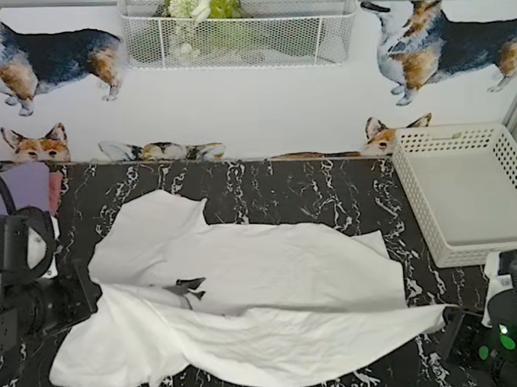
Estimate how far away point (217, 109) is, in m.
1.186
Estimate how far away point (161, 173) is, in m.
1.217
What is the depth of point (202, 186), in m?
1.199
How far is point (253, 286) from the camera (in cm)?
104.0
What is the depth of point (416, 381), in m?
0.905
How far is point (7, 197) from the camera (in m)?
0.579
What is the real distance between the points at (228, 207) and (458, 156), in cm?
55.3
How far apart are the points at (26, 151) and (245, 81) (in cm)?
54.7
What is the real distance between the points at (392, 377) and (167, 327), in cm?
42.1
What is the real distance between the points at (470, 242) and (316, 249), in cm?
29.2
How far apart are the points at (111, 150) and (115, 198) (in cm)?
14.1
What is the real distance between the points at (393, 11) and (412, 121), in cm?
29.0
